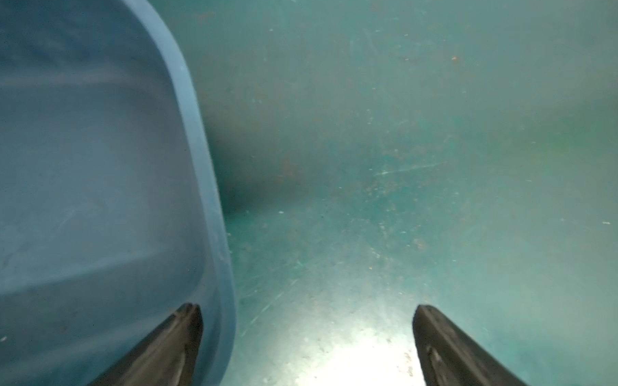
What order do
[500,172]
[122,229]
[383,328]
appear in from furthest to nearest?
[500,172]
[383,328]
[122,229]

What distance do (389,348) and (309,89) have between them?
0.18 meters

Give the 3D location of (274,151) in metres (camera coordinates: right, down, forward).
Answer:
(-0.023, -0.026, 0.152)

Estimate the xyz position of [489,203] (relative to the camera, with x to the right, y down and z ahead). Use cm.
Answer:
(14.7, 0.8, 18.8)

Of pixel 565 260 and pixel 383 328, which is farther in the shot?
pixel 565 260

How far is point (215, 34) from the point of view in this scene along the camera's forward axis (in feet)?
0.47

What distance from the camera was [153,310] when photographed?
133mm

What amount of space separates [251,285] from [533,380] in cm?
24.0

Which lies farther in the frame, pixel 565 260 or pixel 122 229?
pixel 565 260

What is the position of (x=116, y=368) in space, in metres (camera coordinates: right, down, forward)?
(-0.054, 0.046, 0.065)

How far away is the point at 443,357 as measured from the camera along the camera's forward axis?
80 mm

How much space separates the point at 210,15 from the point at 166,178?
101mm

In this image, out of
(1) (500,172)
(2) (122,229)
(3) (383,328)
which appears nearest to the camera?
(2) (122,229)

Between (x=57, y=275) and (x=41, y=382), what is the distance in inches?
2.00

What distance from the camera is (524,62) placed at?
0.655ft

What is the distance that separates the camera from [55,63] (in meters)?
0.12

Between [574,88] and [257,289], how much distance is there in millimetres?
322

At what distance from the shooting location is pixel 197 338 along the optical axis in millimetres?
94

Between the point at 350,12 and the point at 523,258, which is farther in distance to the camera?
the point at 523,258

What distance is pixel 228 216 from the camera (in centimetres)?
14.5

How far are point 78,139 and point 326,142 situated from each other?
144mm

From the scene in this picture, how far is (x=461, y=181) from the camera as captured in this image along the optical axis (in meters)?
0.18

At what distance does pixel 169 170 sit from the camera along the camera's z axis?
135 mm
